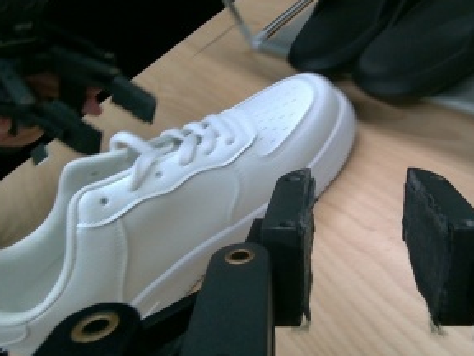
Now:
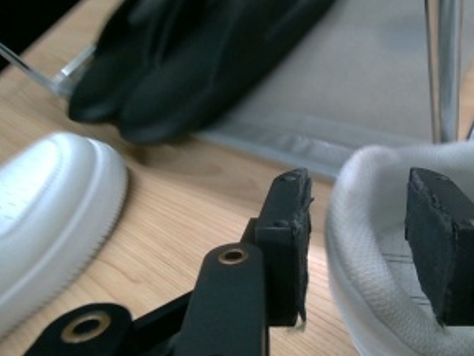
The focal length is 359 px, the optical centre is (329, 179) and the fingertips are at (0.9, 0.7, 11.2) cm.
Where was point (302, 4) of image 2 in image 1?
out of view
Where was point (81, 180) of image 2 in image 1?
[329, 119]
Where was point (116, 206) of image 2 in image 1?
[346, 154]
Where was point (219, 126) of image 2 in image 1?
[458, 93]
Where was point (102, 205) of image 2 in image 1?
[339, 149]
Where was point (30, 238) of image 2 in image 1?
[286, 163]
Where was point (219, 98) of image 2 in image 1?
[471, 62]
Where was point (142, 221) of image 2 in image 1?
[369, 174]
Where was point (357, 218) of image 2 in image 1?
out of view
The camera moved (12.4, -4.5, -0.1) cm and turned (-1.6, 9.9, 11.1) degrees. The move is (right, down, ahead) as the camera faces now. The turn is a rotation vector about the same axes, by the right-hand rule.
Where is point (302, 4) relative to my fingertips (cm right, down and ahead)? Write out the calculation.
Match in image 1: out of view, so can't triangulate
Depth: about 31.2 cm
Right of the camera = (x - centre x) * depth / focal length = (302 - 329) * 31.2 / 359 = -2.3 cm
Down from the camera = (y - centre y) * depth / focal length = (4 - 179) * 31.2 / 359 = -15.2 cm
From the fingertips = (right, down, depth) - fingertips = (-2.3, -15.2, 31.2) - (0.9, 0.7, 11.2) = (-3.2, -15.9, 20.0) cm
If I closed now, would that point be between the fingertips? no
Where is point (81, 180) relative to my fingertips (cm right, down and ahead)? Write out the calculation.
Match in image 1: (329, 119)
Lens distortion: small
Without the rotation = (329, 119) rotated by (1.6, -9.9, -11.1) degrees = (254, 115)
Shift in x = 254 - 81 = 173 px
Pixels from centre = 254 - 329 = -75 px
Depth = (focal length * move right - pixels from centre * move ahead) / shift = (359 * 12.4 - (-75) * (-0.1)) / 173 = (4451.6 - 7.5) / 173 = 4444.1 / 173 = 25.7 cm
Right of the camera: about -18.0 cm
Down from the camera: about 0.1 cm
From the fingertips = (right, down, depth) - fingertips = (-18.0, 0.1, 25.7) - (0.9, 0.7, 11.2) = (-18.9, -0.6, 14.5) cm
If I closed now, would that point be between the fingertips? no
